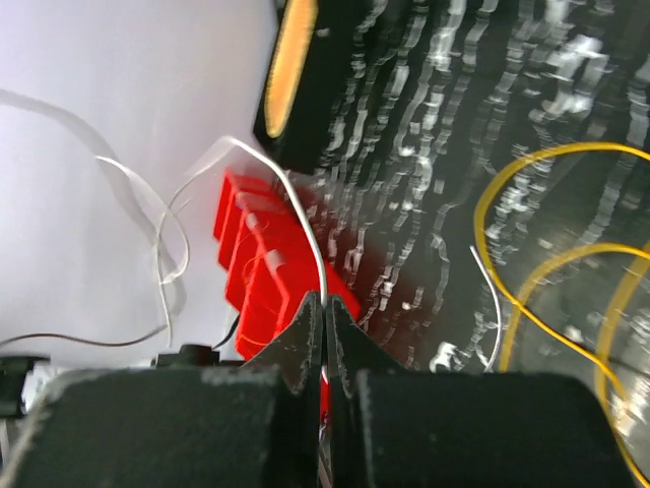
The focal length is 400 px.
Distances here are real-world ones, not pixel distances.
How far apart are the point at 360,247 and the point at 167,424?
36.8 centimetres

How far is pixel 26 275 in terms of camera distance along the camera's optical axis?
0.726 metres

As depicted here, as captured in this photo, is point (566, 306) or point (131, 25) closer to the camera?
point (566, 306)

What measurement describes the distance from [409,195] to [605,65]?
0.160m

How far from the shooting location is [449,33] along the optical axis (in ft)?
1.019

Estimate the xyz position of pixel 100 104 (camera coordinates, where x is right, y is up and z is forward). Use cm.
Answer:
(-37.7, 23.7, 64.8)

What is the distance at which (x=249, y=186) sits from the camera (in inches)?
25.85

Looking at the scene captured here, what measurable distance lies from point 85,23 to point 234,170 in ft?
1.030

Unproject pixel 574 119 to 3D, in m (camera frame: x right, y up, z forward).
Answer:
(0.128, 0.067, 0.205)

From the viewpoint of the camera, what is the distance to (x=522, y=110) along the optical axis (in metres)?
0.236

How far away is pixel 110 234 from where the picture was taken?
2.433 ft

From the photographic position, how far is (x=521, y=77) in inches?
9.45

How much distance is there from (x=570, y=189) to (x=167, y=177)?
0.683m

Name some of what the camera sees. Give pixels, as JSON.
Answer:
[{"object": "white cable", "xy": [303, 214]}]

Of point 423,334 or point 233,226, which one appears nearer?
point 423,334

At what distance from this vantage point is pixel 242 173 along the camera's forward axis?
765 mm

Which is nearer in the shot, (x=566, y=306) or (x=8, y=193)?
(x=566, y=306)

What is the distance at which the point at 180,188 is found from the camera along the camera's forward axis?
744 millimetres
